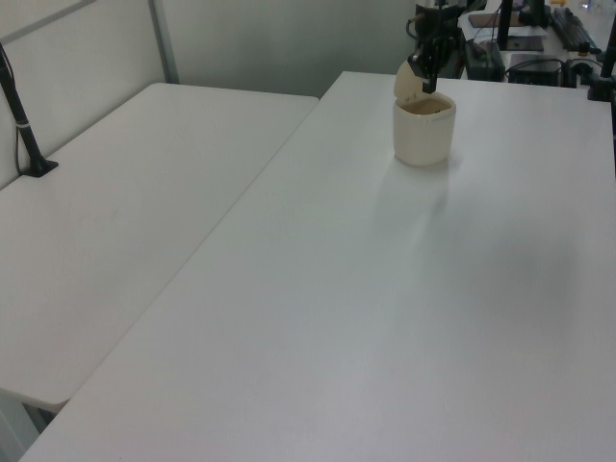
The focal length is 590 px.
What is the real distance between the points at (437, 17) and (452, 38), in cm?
10.9
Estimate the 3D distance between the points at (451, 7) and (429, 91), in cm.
17.0
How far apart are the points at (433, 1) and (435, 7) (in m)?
0.02
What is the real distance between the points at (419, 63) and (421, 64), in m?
0.007
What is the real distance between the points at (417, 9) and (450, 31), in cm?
7.3
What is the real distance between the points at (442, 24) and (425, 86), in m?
0.14
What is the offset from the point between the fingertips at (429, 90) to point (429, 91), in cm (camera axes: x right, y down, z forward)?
-0.2, 0.5, -1.2
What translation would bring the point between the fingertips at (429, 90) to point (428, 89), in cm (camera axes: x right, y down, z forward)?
-0.6, 0.1, -1.8
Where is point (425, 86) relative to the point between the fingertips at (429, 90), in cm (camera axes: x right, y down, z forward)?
-1.2, -0.4, -2.1
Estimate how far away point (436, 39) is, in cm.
109.8
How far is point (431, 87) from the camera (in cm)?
116.1
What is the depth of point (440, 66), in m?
1.15
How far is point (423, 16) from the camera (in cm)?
105.8
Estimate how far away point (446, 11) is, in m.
1.05
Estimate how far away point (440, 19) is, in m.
1.05
